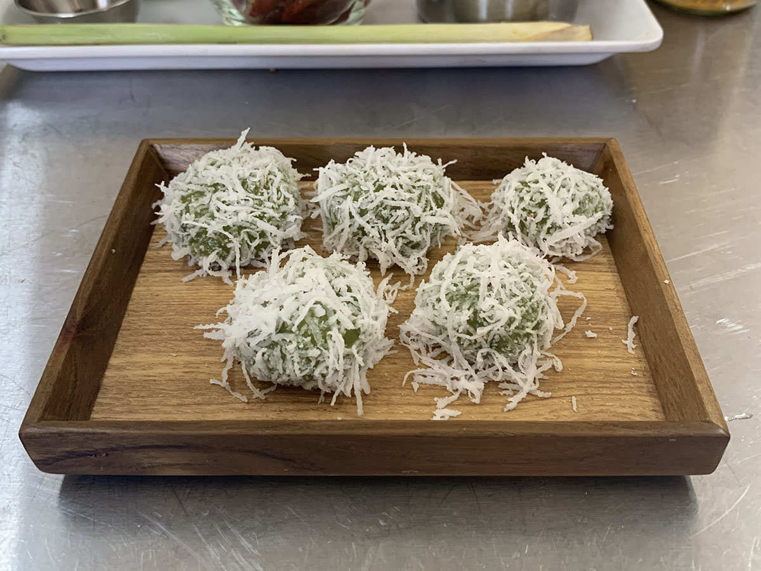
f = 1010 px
Between the surface at (x=340, y=240) and the ondeh-ondeh ball seen at (x=307, y=325), the more distant from the lens is the surface at (x=340, y=240).
The camera's distance to the green dessert ball seen at (x=233, y=209) comes out to 34.2 cm.
From where the picture was taken, the surface at (x=123, y=236) is about 34.8 cm away.
In this image, the depth of the surface at (x=276, y=203) is roughly 34.9 cm.
From where the picture was taken, the surface at (x=672, y=436) is about 27.5 cm away.
